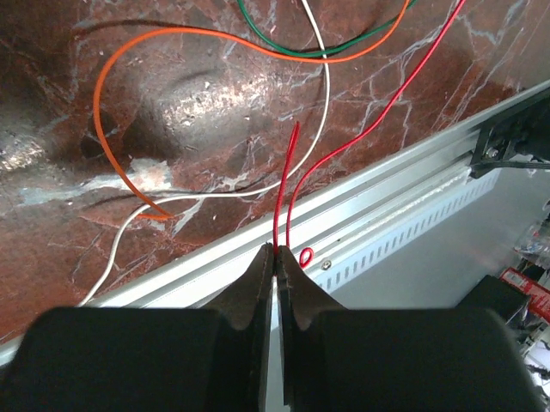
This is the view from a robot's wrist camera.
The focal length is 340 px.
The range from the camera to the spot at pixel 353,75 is 8.1in.
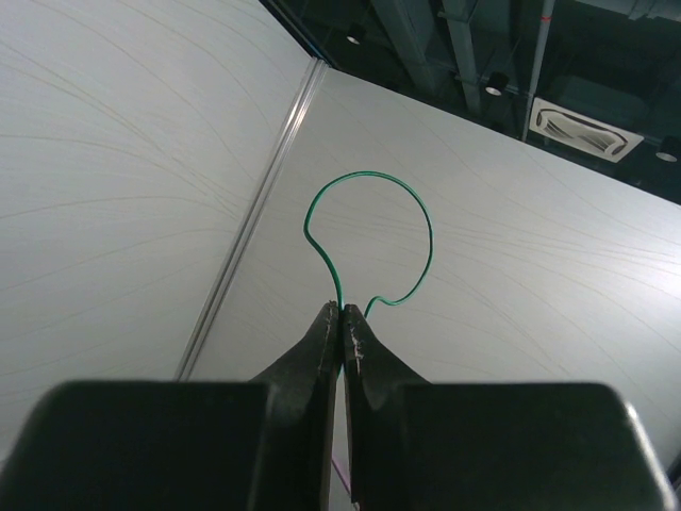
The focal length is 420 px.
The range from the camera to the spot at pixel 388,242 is 35.5in.
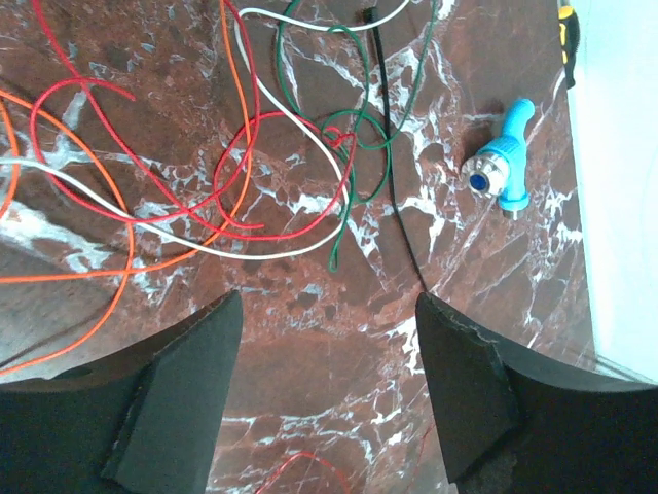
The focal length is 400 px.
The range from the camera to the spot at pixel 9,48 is 5.9in.
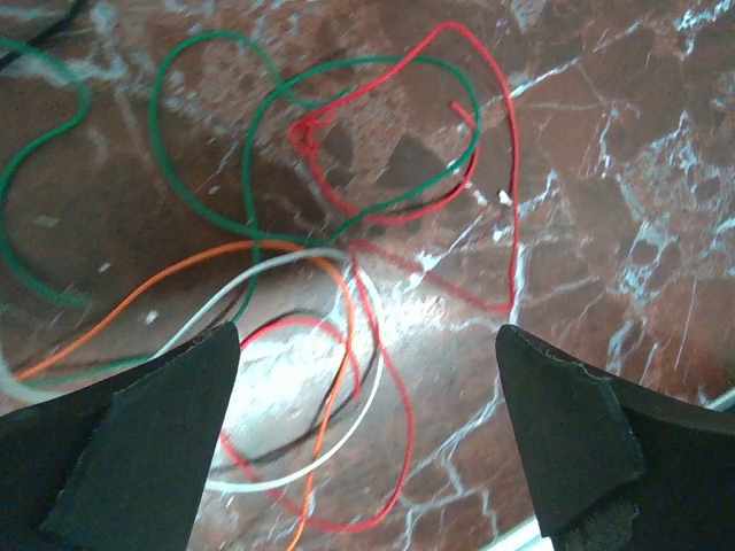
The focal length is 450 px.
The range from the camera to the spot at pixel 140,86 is 6.1in.
